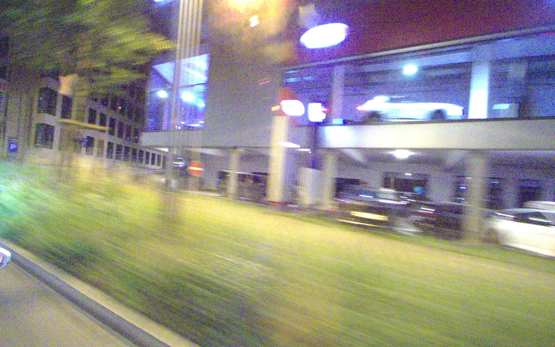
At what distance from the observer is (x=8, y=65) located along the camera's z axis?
107 ft

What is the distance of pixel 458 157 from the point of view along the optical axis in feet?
44.1

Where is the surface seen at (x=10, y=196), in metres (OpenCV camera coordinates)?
(-5.09, 0.28, 5.41)

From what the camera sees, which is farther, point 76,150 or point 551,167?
point 551,167

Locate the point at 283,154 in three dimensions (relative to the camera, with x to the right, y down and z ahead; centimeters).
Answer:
(17, -91, 1001)

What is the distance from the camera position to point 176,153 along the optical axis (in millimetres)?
4314

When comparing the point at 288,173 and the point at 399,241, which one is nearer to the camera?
the point at 399,241

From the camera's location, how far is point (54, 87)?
28677mm

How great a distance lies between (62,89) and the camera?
98.6 feet

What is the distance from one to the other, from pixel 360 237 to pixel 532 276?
10.8 feet

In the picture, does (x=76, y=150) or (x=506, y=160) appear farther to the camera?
(x=506, y=160)

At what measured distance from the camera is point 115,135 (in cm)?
4228

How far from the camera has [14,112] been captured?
103ft

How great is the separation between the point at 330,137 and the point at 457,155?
20.8ft

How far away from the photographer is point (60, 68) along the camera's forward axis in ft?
20.9

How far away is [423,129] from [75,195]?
1161 centimetres

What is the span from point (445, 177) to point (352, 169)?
23.1 feet

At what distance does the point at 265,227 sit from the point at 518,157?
50.2ft

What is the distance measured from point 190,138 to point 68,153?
12.1 m

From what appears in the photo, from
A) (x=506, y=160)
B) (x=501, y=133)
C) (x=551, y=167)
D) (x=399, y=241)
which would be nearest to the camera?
(x=399, y=241)

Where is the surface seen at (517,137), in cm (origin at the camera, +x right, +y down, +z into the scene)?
(829, -147, 990)

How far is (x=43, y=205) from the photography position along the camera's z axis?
5.08 metres

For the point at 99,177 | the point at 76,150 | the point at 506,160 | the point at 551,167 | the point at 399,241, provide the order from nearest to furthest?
the point at 76,150
the point at 99,177
the point at 399,241
the point at 506,160
the point at 551,167
